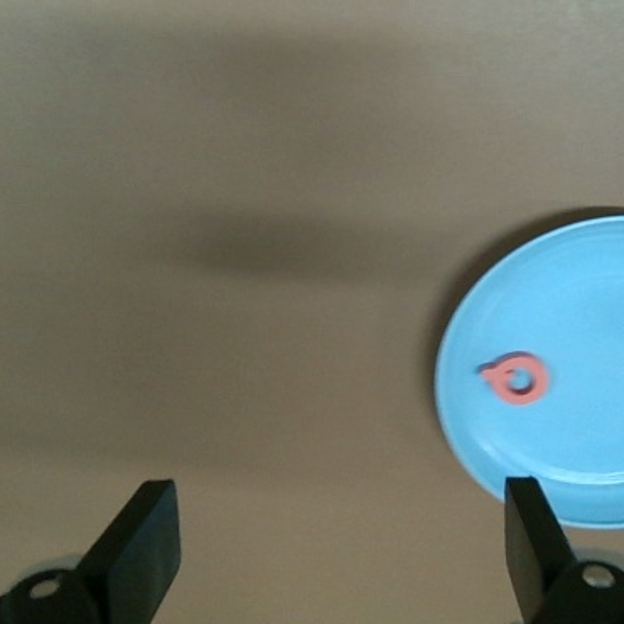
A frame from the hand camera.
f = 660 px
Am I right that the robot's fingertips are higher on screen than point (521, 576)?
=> yes
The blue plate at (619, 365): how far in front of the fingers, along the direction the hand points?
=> 21.3 cm
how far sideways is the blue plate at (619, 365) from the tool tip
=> right 15.0 cm
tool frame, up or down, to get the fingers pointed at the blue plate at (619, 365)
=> down
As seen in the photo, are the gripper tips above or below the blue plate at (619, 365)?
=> below
